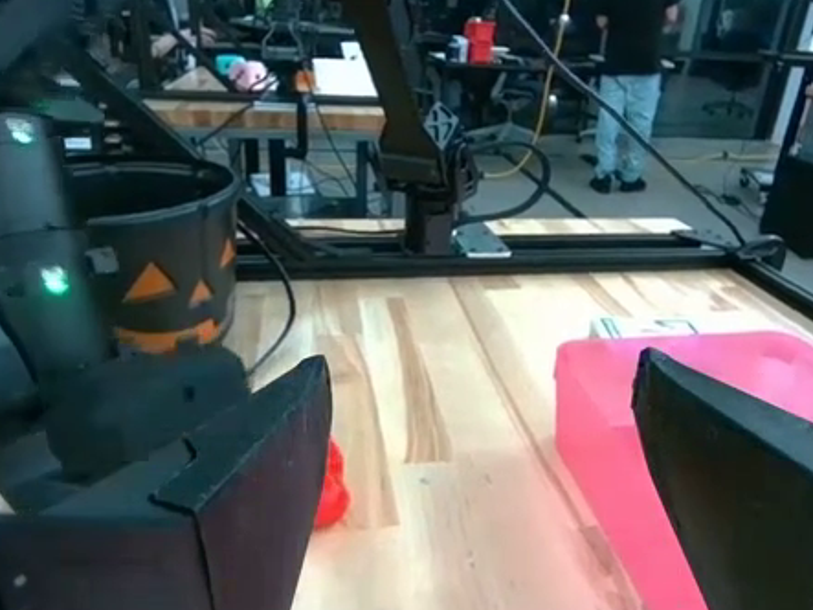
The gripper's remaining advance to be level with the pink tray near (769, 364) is 28.1 centimetres.
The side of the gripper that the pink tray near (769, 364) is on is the right.
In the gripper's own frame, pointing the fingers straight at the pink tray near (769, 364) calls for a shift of 22.4 centimetres to the right and 14.5 centimetres down.
